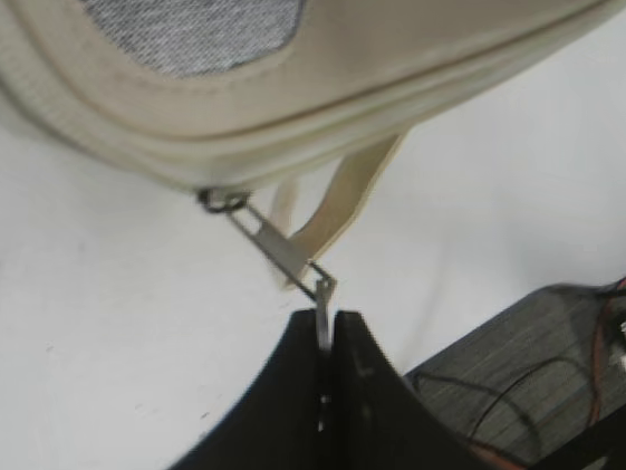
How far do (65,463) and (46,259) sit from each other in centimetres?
8.6

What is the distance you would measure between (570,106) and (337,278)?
16.5cm

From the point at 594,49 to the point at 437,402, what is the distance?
1.468 meters

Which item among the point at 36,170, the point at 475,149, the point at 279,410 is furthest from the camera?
the point at 475,149

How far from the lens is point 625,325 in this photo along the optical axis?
1831 mm

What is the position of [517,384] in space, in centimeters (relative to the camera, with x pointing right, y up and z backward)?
(63.5, -46.3, -174.6)

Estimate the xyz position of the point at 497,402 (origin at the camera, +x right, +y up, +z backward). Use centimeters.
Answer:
(56.3, -51.0, -171.9)

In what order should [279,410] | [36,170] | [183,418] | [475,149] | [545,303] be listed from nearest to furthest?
[279,410] < [36,170] < [183,418] < [475,149] < [545,303]

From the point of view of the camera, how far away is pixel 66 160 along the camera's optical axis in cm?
22.1

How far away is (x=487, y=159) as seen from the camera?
29.2 centimetres

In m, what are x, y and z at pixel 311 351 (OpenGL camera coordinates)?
(0.000, -0.021, -0.100)

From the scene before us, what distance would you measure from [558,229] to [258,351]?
0.601 feet

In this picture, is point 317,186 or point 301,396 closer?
point 301,396

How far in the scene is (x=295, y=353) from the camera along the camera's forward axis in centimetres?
9.8

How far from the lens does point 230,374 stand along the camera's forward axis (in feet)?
0.841

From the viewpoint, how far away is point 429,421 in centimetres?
7.9

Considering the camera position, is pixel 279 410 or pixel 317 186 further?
pixel 317 186

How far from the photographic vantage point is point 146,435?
0.807 feet

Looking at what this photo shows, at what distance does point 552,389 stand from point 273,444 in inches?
76.99

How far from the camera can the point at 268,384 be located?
8.8cm

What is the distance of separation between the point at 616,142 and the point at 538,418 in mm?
1692

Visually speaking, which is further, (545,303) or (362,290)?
(545,303)

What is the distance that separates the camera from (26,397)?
0.745ft
